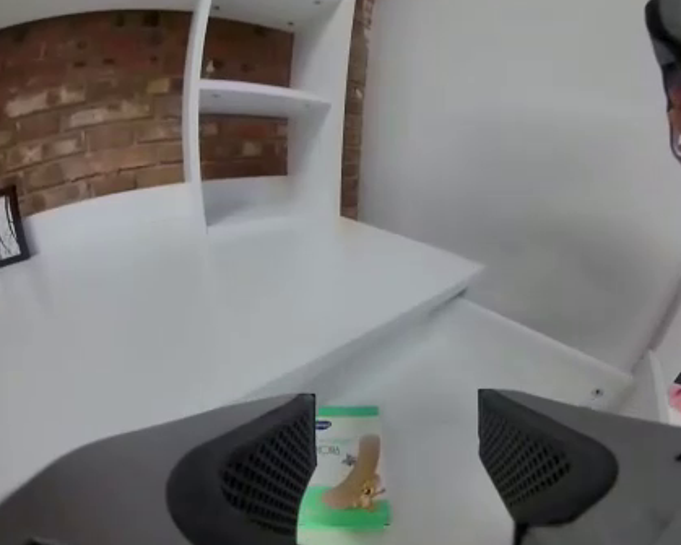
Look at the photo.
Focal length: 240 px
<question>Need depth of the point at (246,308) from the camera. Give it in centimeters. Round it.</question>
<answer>Estimated at 23 cm.</answer>
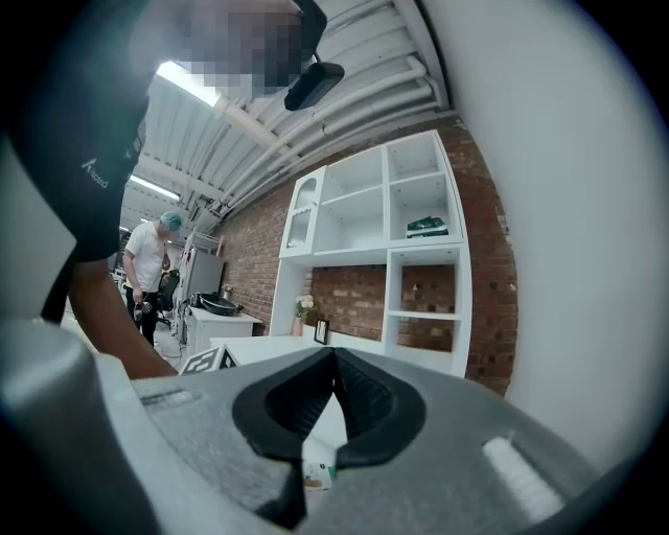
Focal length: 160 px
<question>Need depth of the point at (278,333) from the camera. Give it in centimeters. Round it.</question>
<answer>Estimated at 101 cm.</answer>
